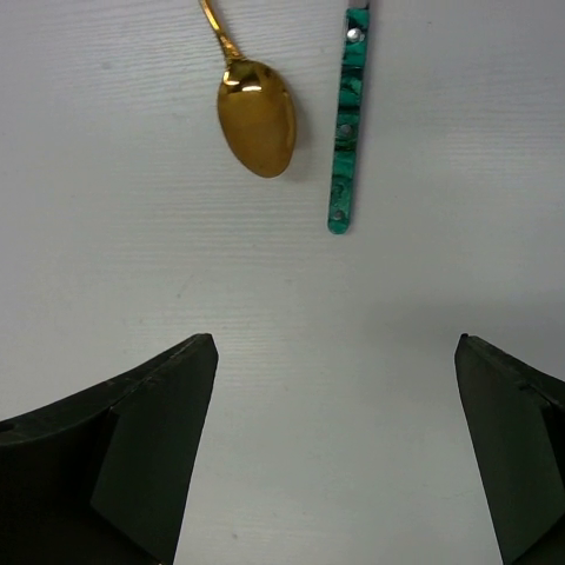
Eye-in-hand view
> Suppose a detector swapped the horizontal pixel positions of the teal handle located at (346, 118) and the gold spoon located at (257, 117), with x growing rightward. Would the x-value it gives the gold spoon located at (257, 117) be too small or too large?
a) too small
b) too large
b) too large
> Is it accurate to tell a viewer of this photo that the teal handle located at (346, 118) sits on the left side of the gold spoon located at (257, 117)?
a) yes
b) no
b) no
